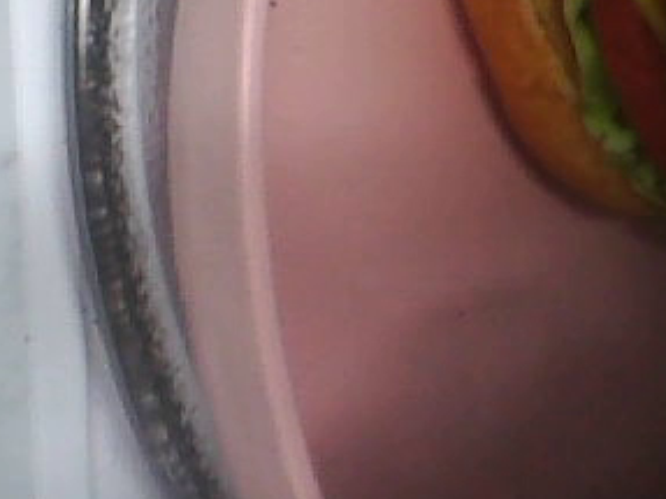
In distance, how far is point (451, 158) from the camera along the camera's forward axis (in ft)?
0.651

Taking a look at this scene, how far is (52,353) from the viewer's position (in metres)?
0.159

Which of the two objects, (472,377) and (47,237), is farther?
(472,377)

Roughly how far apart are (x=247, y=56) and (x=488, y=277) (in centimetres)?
9.0

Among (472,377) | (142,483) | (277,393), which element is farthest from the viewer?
(472,377)

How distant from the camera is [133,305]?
0.520ft

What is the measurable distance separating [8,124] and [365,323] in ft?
0.219

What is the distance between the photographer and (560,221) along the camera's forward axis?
0.218m

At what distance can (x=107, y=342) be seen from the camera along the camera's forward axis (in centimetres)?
16.2

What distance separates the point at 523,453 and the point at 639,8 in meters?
0.085

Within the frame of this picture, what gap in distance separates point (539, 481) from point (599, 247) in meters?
0.045

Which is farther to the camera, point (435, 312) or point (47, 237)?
point (435, 312)

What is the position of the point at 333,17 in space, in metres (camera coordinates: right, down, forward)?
(0.000, -0.036, 0.177)

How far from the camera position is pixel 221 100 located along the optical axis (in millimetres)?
134

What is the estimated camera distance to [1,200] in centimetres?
15.6

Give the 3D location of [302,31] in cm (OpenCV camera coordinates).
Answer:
(-0.5, -3.3, 17.4)

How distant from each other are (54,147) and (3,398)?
0.036 m

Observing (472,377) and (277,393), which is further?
(472,377)

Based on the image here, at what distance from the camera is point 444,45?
19.4 cm

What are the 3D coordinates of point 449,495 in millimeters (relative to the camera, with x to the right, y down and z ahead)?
(19, 40, 202)

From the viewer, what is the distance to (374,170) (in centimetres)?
18.7

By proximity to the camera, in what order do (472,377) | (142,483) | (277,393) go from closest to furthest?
(277,393) < (142,483) < (472,377)

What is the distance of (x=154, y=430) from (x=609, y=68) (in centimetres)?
8.8
